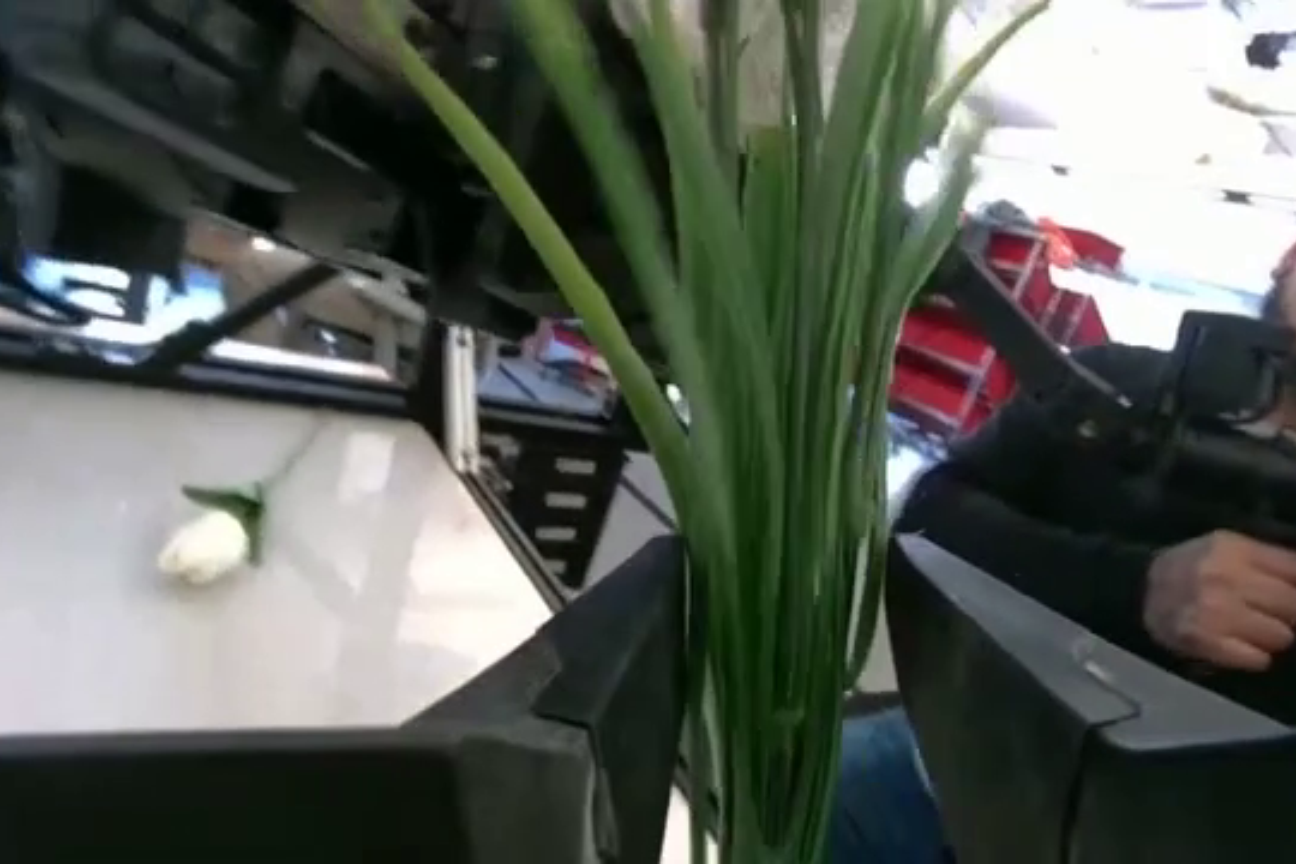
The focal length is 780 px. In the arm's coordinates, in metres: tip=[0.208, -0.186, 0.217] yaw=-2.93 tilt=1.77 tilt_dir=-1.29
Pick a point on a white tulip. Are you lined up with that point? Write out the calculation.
White tulip: at (205, 553)
Spot straight below the gripper: (787, 575)
Gap right in the picture ≈ -0.242 m
Gap up in the picture ≈ 0.297 m
Picture right, in the arm's axes = (cos(yaw), sin(yaw)) = (cos(-2.93), sin(-2.93)) = (-0.978, -0.210)
Picture up, in the arm's axes = (-sin(yaw), cos(yaw)) = (0.210, -0.978)
Move = gap right × picture right + gap up × picture up = -0.242 × (-0.978, -0.210) + 0.297 × (0.210, -0.978) = (0.299, -0.240) m
Target = tip + move = (0.208, -0.186) + (0.299, -0.240) = (0.507, -0.426) m
Length of the move = √(0.299² + (-0.240)²) = 0.383 m
Lined up (within 0.02 m)? 0.383 ≥ 0.02, so no
